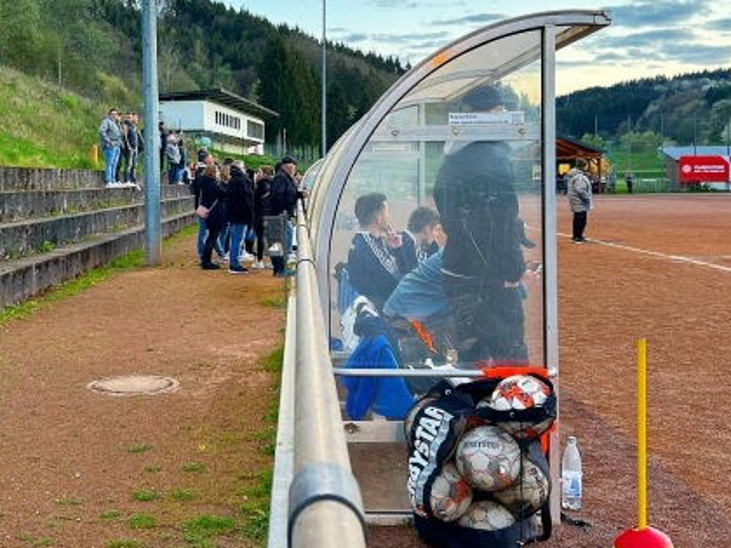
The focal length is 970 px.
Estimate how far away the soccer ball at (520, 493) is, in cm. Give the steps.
Edge pixels: (543, 471), (510, 510)
Physical size ≈ 25.8 cm
Size in the image = √((543 − 510)² + (510 − 471)²) = 51 px
Distance from the camera = focal length × physical size / size in the image = 970 × 25.8 / 51 = 490.7 cm
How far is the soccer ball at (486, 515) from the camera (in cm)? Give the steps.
Edge pixels: (461, 515), (515, 521)
Physical size ≈ 27.1 cm
Size in the image = √((515 − 461)² + (521 − 515)²) = 54 px
Distance from the camera = focal length × physical size / size in the image = 970 × 27.1 / 54 = 486.8 cm
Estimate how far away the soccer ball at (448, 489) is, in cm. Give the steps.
Edge pixels: (451, 462), (451, 522)
Physical size ≈ 30.1 cm
Size in the image = 522 − 462 = 60 px
Distance from the camera = focal length × physical size / size in the image = 970 × 30.1 / 60 = 486.6 cm
